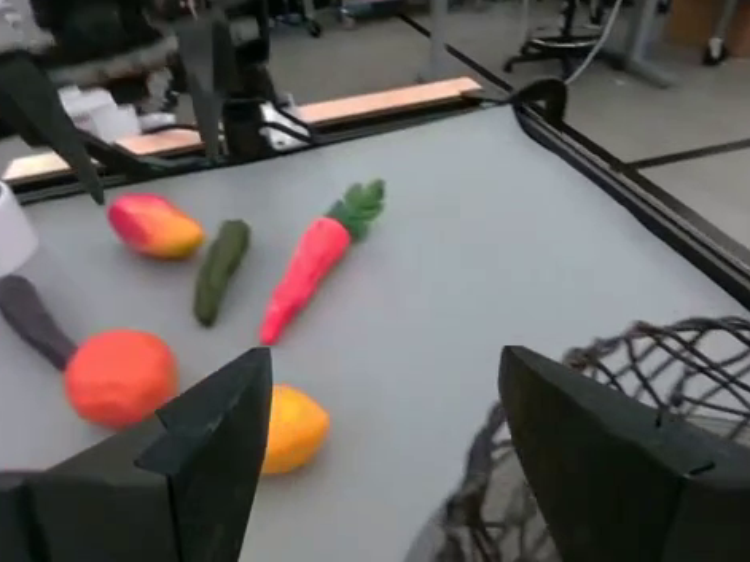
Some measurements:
Q1. With pixel x growing to the right, is the x of the carrot minus the x of the red-and-yellow fruit near x=158, y=228 negative or positive?
A1. Positive

Q2. From the camera's view, does putting your hand on the left side of the carrot and pushing move the carrot toward the red-and-yellow fruit near x=158, y=228?
A2. No

Q3. Trimming one side off the image so that the cucumber is cut out, which side goes, the right or left?
A3. Left

